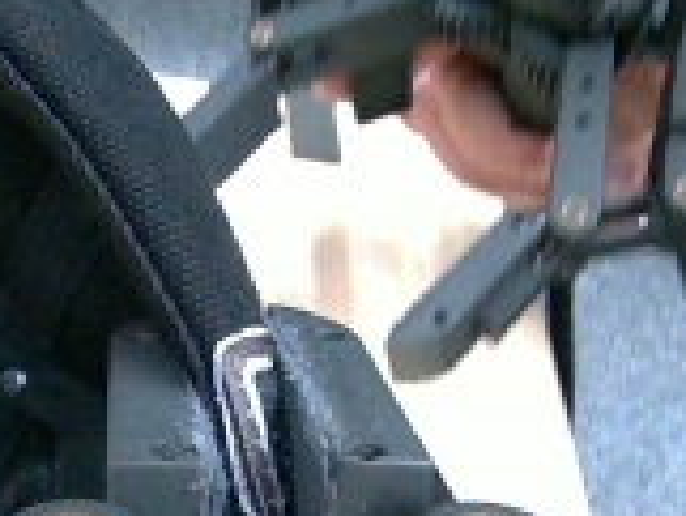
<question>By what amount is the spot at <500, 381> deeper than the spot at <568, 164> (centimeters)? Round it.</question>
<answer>12cm.</answer>
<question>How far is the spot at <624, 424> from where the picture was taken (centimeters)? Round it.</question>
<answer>130cm.</answer>
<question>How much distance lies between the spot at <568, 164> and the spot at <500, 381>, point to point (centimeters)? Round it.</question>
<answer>14cm.</answer>
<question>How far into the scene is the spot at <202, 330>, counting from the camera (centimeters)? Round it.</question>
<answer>9cm.</answer>
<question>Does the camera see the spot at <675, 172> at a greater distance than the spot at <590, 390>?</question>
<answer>Nope.</answer>
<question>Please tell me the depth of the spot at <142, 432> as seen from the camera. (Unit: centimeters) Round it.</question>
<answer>8cm.</answer>
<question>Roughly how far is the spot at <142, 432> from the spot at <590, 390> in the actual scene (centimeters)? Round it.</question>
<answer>130cm.</answer>
